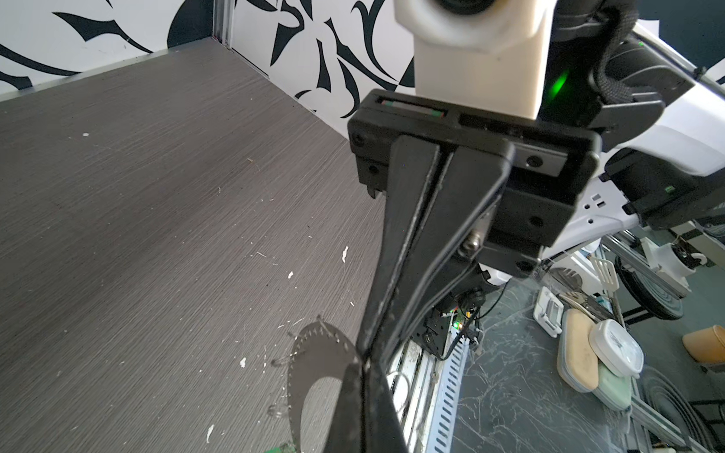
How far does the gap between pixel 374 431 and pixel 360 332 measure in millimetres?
33

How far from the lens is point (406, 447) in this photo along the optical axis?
0.212 feet

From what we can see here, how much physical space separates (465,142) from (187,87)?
689 millimetres

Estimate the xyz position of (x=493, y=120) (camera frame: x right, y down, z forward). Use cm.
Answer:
(5.3, -4.1, 11.7)

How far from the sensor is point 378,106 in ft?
0.425

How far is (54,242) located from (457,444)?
61.6 cm

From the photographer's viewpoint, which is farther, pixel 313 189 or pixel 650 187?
pixel 313 189

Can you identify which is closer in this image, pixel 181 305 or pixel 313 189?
pixel 181 305

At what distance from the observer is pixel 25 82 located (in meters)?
0.475

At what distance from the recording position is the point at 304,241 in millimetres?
528

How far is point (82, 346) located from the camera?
33.4 centimetres

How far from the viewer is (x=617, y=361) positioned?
0.595 m

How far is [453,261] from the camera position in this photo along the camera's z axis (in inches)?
5.35

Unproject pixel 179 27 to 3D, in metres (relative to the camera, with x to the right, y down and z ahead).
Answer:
(-0.426, -0.432, 0.660)

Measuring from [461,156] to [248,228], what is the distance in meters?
0.451

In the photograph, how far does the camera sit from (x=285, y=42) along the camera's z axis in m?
0.722

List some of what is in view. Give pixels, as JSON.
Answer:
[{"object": "keyring", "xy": [300, 374]}]

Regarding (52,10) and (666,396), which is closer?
(52,10)
